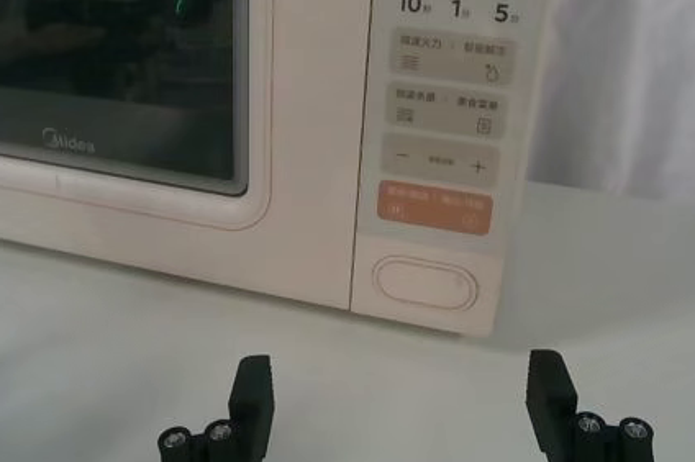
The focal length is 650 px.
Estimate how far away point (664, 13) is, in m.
0.60
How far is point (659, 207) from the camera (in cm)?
56.4
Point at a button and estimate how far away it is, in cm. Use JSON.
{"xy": [441, 285], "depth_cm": 35.2}
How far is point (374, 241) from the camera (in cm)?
35.1
